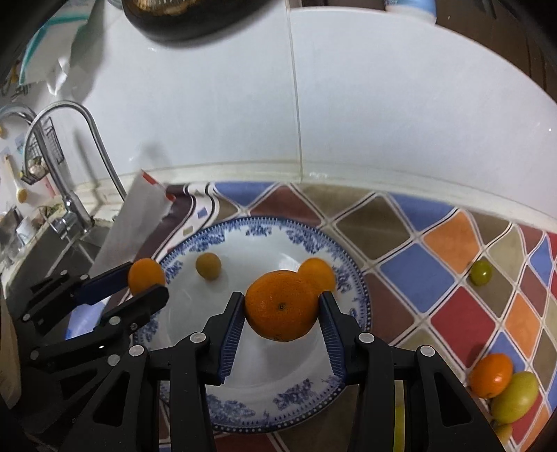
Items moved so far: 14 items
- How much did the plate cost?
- Can't tell from the photo.
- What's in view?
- A plate, round fruits, a black gripper, a faucet, a sink and a patterned countertop.
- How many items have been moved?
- 14 items.
- Is the camera closer to the plate at column 264, row 368 than to the spot at column 333, row 225? (yes/no)
- yes
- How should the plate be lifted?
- Keep it level and grip the rim firmly so the things on it don't roll off.
